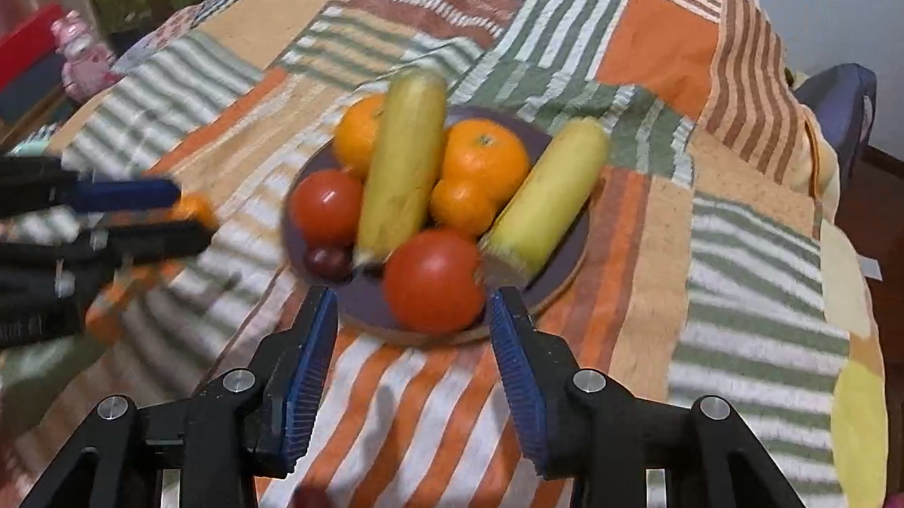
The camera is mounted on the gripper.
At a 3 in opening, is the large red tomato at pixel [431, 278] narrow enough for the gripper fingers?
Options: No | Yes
Yes
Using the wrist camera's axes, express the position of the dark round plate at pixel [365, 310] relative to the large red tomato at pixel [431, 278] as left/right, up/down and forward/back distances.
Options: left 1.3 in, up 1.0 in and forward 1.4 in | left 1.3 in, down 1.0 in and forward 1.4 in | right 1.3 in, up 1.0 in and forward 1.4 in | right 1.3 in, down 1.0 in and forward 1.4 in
left 1.3 in, down 1.0 in and forward 1.4 in
